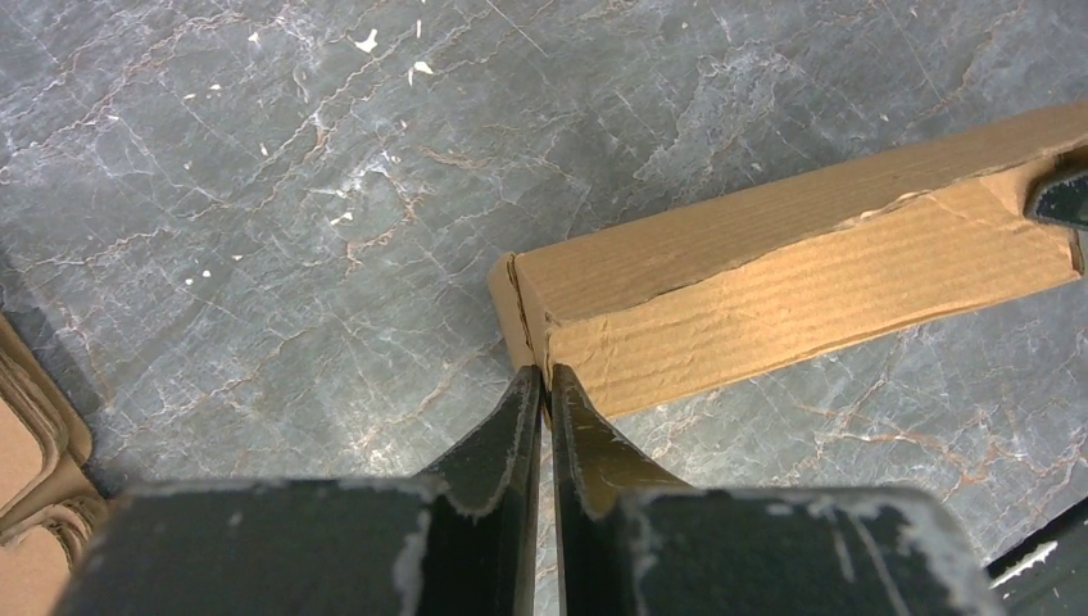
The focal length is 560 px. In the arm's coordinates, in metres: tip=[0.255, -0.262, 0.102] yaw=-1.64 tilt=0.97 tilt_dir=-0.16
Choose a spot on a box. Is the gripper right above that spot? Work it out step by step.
Box: pixel (734, 285)
Going straight down, the gripper lands at: (521, 370)
Offset right in the image ≈ 0.060 m
Offset up in the image ≈ 0.027 m
Image right, in the arm's axes = (cos(yaw), sin(yaw)) = (cos(-1.64), sin(-1.64)) = (-0.069, -0.998)
Image up, in the arm's axes = (-sin(yaw), cos(yaw)) = (0.998, -0.069)
Move = offset right × image right + offset up × image up = 0.060 × (-0.069, -0.998) + 0.027 × (0.998, -0.069) = (0.023, -0.062) m
Goal = tip + move = (0.255, -0.262) + (0.023, -0.062) = (0.278, -0.324) m
Distance to move = √(0.023² + (-0.062)²) = 0.066 m
Lined up (within 0.02 m)? 0.066 ≥ 0.02, so no
